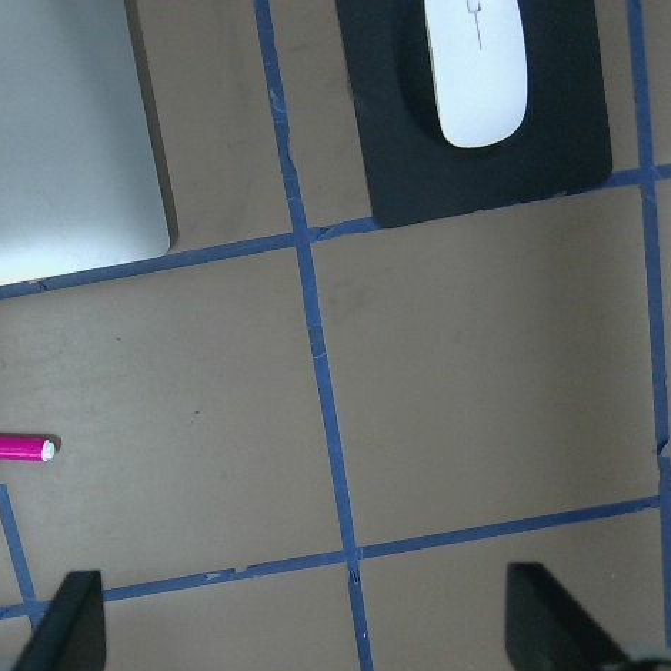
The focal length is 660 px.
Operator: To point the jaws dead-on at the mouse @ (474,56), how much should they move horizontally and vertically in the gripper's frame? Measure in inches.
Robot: 5.0 inches right, then 8.4 inches up
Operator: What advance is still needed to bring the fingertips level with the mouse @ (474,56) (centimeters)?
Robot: ~27.4 centimeters
